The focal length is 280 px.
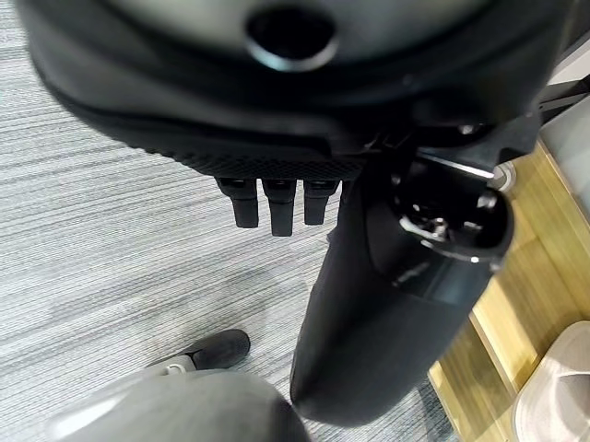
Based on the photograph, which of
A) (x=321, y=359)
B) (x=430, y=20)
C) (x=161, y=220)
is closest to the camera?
(x=430, y=20)

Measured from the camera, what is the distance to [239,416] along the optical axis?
0.371 feet

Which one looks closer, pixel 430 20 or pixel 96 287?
pixel 430 20

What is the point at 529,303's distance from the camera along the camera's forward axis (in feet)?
1.404

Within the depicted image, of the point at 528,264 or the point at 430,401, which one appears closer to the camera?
the point at 528,264

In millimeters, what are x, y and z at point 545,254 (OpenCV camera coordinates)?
(398, 38, 467)

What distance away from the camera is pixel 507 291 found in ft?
1.387

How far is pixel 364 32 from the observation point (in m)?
0.041

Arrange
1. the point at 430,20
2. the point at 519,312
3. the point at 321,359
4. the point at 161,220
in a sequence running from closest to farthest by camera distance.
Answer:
the point at 430,20
the point at 321,359
the point at 519,312
the point at 161,220

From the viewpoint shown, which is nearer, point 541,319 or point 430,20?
point 430,20

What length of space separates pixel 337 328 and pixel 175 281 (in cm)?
52.0

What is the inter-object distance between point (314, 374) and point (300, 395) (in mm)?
14

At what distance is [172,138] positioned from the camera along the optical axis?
0.056m

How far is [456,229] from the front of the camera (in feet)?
0.197

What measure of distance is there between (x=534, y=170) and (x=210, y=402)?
22.02 inches

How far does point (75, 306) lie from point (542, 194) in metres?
0.791

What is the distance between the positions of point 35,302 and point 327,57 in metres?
0.615

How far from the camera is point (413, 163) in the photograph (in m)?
0.061

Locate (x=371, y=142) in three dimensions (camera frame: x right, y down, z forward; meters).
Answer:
(0.013, -0.019, 0.058)

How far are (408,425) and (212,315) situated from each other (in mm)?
463

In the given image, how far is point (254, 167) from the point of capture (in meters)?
0.077

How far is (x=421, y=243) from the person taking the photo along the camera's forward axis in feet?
0.177

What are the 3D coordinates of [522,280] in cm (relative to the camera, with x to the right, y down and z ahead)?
(33.6, 7.7, 43.8)
